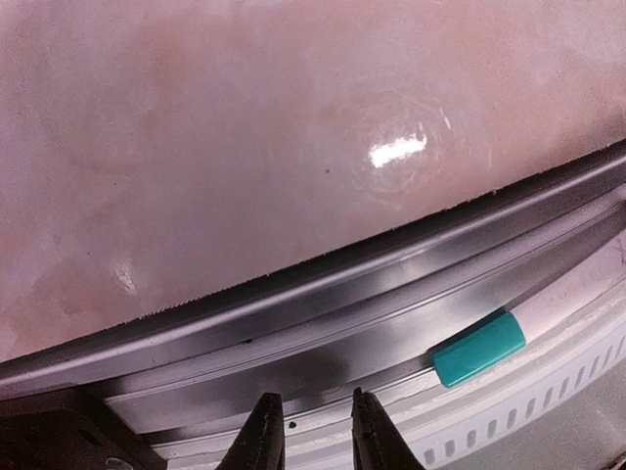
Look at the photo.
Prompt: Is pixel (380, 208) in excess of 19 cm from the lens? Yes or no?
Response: No

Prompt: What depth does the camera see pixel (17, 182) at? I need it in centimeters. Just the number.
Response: 6.5

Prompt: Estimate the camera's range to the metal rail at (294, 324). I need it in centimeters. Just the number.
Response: 8.9

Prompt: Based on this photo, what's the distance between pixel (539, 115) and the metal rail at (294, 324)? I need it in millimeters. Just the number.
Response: 87

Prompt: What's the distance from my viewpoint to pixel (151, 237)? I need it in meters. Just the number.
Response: 0.076

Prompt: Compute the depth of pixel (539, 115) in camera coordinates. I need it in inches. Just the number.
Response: 2.9

